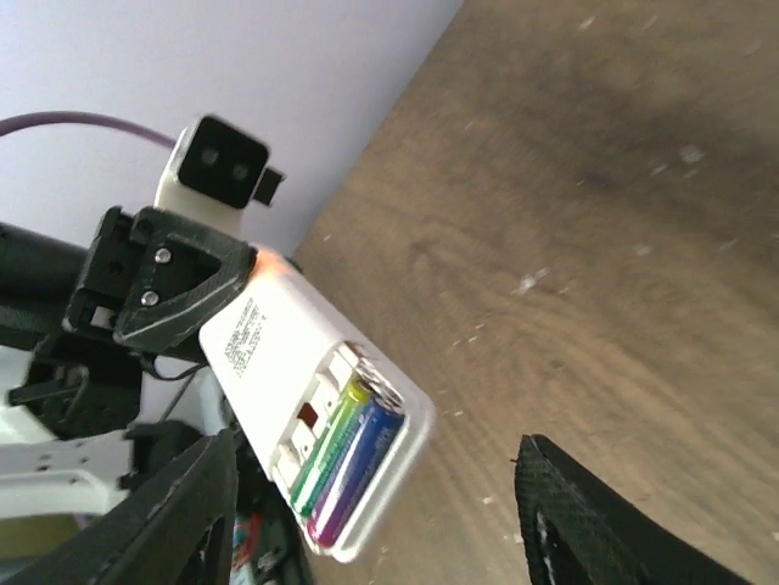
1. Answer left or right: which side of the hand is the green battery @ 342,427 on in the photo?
Left.
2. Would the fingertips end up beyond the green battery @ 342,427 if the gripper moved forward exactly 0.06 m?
Yes.
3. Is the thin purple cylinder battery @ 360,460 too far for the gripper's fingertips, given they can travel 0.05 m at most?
No.
